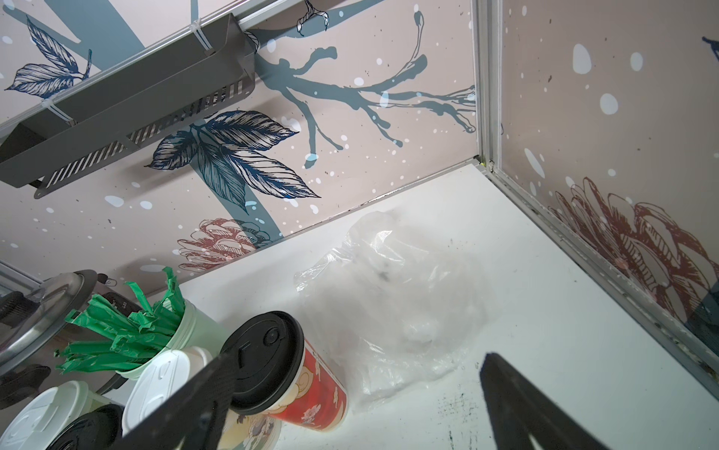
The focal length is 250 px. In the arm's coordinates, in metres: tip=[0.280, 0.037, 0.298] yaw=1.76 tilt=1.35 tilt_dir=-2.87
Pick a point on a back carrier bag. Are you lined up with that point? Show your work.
Back carrier bag: at (397, 304)
Going straight down, the gripper lands: below the picture
Offset right in the picture ~ -0.036 m
Offset up in the picture ~ 0.207 m
Picture right, in the arm's axes = (cos(yaw), sin(yaw)) = (cos(1.76), sin(1.76)) = (-0.188, 0.982)
Picture up, in the arm's axes = (-sin(yaw), cos(yaw)) = (-0.982, -0.188)
Move = offset right * picture right + offset up * picture up = -0.036 * (-0.188, 0.982) + 0.207 * (-0.982, -0.188) = (-0.197, -0.074) m
Goal = tip + move = (0.280, 0.037) + (-0.197, -0.074) = (0.083, -0.037) m
Length of the move = sqrt((-0.197)**2 + (-0.074)**2) = 0.210 m
Lined up (within 0.02 m)? 0.210 >= 0.02, so no
